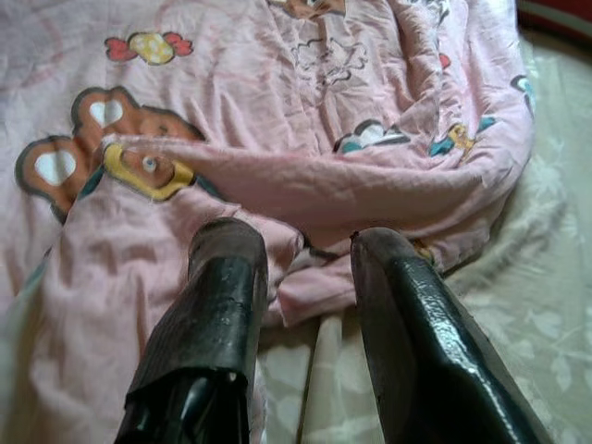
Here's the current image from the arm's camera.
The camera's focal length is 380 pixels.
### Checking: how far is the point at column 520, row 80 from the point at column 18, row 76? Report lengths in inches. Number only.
28.7

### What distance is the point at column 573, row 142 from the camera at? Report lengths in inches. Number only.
25.0

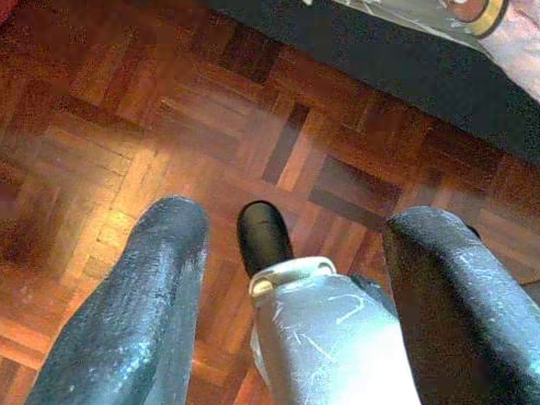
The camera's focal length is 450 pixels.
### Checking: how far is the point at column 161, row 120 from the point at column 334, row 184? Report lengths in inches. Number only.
11.0

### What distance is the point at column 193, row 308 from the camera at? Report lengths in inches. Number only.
3.2

